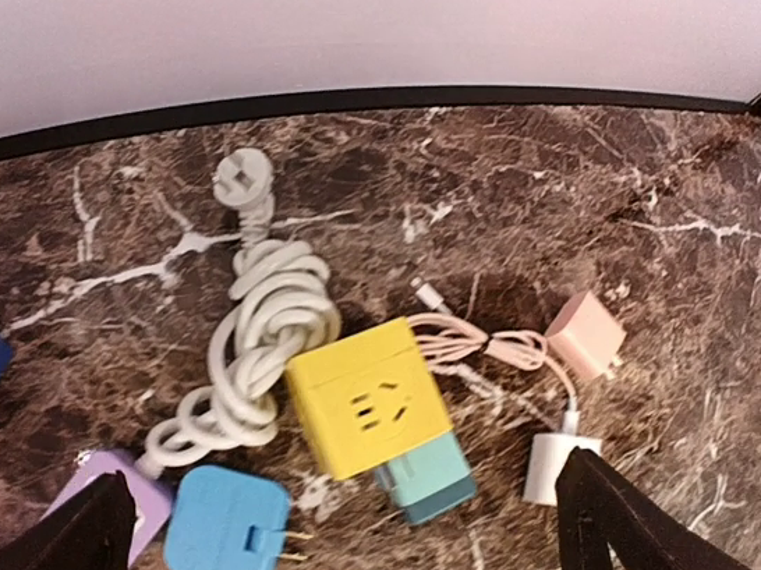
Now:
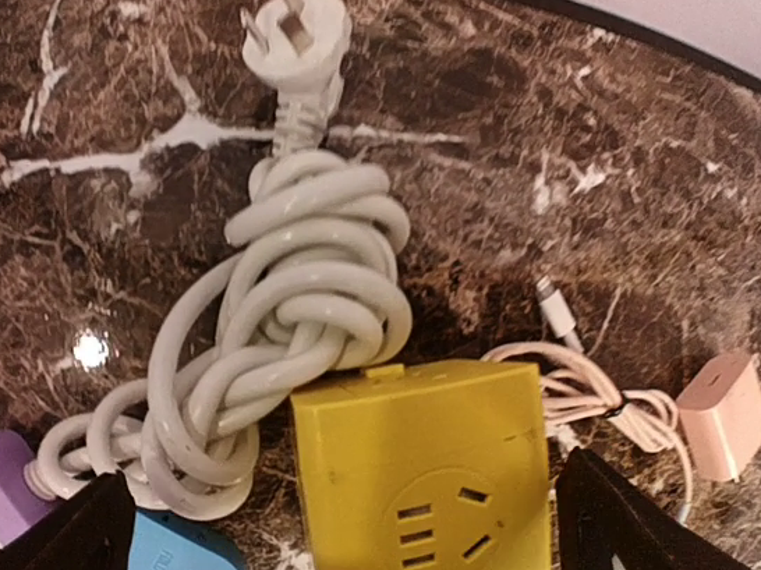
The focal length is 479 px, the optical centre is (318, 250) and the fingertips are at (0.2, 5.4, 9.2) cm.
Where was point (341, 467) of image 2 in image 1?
[316, 382]
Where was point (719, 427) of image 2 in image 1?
[574, 341]
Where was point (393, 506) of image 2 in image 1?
[347, 398]
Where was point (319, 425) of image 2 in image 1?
[302, 364]
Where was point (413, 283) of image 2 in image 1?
[340, 301]
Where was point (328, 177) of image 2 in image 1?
[277, 252]
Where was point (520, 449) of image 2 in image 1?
[406, 357]
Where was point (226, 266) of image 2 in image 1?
[234, 313]
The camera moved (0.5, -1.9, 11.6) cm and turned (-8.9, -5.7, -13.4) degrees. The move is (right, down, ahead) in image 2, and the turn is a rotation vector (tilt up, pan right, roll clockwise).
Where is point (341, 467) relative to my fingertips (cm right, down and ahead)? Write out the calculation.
Match in image 1: (316, 382)
Lens distortion: noticeable, but triangulation still works here
With the camera's turn undone = (316, 382) rotated by (8.9, 5.7, 13.4) degrees = (342, 307)
Parallax in y = 307 − 467 = -160 px
Pixels from centre = 307 − 250 = 57 px
Depth = (focal length × move down − pixels from centre × move ahead) ÷ parallax = (479 × (-1.9) − 57 × 11.6) ÷ (-160) = (-910.1 − 661.2) ÷ (-160) = -1571.3 ÷ (-160) = 9.8 cm
Right of the camera ≈ 0.5 cm
Down from the camera ≈ 4.8 cm
Offset = (right, down, depth) − fingertips = (0.5, 4.8, 9.8) − (0.2, 5.4, 9.2) = (0.3, -0.6, 0.6) cm
Between the fingers? maybe
